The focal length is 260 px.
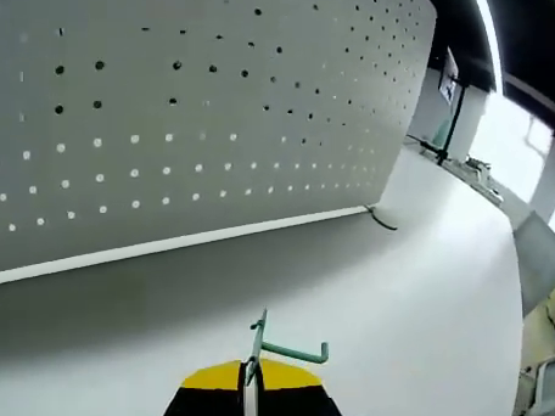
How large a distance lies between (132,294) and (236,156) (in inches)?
5.40

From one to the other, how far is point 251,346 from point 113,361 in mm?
92

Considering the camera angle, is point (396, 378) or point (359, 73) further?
point (359, 73)

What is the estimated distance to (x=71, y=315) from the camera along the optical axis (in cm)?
12.4

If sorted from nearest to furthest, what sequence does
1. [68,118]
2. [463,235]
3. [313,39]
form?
1. [68,118]
2. [313,39]
3. [463,235]

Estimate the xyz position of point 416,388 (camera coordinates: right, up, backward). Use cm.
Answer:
(11.9, -13.7, -14.6)

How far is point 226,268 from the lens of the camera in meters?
0.21

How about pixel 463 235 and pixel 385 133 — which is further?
pixel 463 235

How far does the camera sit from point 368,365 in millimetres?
160

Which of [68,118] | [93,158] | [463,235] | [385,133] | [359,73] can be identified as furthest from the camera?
[463,235]

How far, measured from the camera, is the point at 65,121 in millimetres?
111

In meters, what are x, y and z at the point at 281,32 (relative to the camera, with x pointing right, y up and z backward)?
(0.008, 0.138, -0.168)

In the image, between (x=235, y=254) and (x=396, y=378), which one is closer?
(x=396, y=378)

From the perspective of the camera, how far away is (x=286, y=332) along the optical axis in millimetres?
172

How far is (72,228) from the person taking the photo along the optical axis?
0.476ft

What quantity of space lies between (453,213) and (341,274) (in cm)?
56.4

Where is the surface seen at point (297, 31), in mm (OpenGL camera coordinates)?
(21, 145, -174)

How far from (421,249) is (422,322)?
16.2cm

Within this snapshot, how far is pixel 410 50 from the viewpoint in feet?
0.87

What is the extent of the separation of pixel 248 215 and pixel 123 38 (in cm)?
19.3

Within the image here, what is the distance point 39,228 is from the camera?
0.413 ft

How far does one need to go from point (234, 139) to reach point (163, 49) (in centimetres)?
9.1

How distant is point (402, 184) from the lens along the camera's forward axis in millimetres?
652
